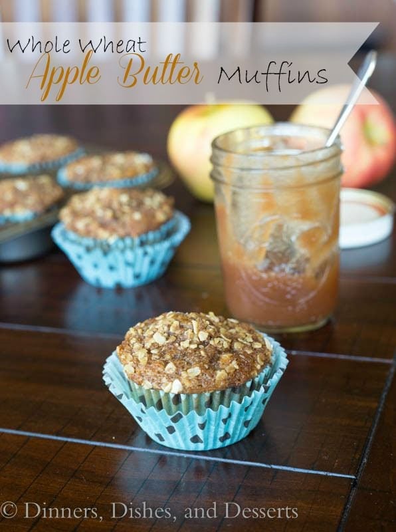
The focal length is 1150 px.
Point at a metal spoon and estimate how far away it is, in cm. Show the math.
Location: (354, 94)
Opposite edges: (327, 147), (375, 51)
Size in pixels = sqrt((375 - 327)**2 + (147 - 51)**2) = 107 px
Physical size ~ 5.6 cm
Distance = focal length * physical size / size in pixels = 1150 * 5.6 / 107 = 60.2 cm
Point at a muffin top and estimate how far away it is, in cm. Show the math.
Location: (193, 353)
Opposite edges: (117, 353), (271, 352)
Size in pixels = sqrt((271 - 117)**2 + (353 - 352)**2) = 154 px
Physical size ~ 7.0 cm
Distance = focal length * physical size / size in pixels = 1150 * 7.0 / 154 = 52.3 cm
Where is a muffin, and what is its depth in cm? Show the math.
Location: (195, 378)
Opposite edges: (103, 376), (279, 378)
Size in pixels = sqrt((279 - 103)**2 + (378 - 376)**2) = 176 px
Physical size ~ 7.9 cm
Distance = focal length * physical size / size in pixels = 1150 * 7.9 / 176 = 51.6 cm
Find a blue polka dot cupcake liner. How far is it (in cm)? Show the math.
Location: (197, 408)
Opposite edges: (128, 411), (266, 404)
Size in pixels = sqrt((266 - 128)**2 + (411 - 404)**2) = 138 px
Physical size ~ 6.2 cm
Distance = focal length * physical size / size in pixels = 1150 * 6.2 / 138 = 51.7 cm
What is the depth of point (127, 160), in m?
0.845
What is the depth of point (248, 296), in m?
0.619
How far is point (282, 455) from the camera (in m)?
0.515
